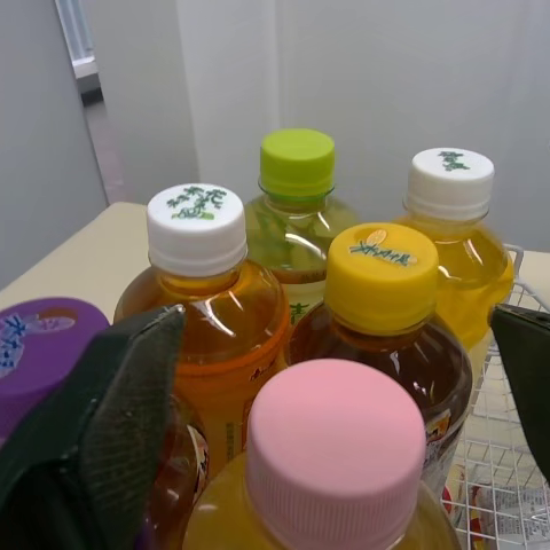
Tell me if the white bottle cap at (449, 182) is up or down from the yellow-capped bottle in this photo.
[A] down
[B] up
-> B
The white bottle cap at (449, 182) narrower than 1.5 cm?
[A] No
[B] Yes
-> A
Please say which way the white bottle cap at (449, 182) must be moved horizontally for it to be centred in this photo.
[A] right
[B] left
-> B
